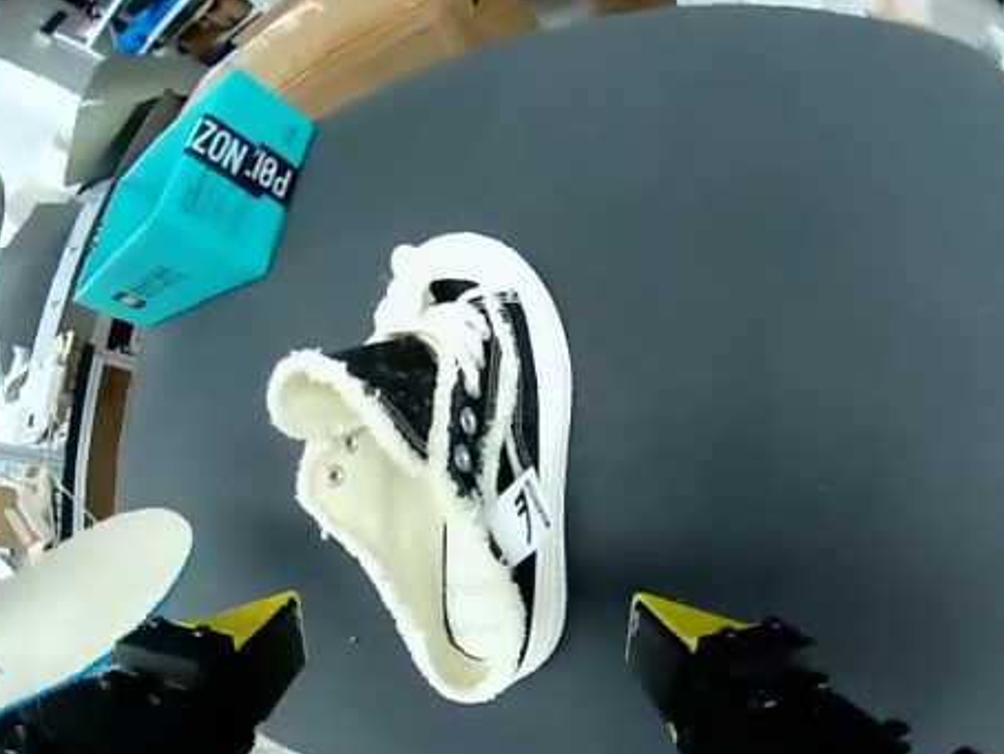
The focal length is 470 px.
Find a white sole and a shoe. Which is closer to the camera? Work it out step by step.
White sole: pixel (476, 257), depth ≈ 24.9 cm
Shoe: pixel (436, 423), depth ≈ 17.9 cm
Compare the depths: 17.9 < 24.9
Closer: shoe
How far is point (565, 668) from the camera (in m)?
0.23
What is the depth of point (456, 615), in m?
0.23
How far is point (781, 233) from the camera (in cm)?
20.7
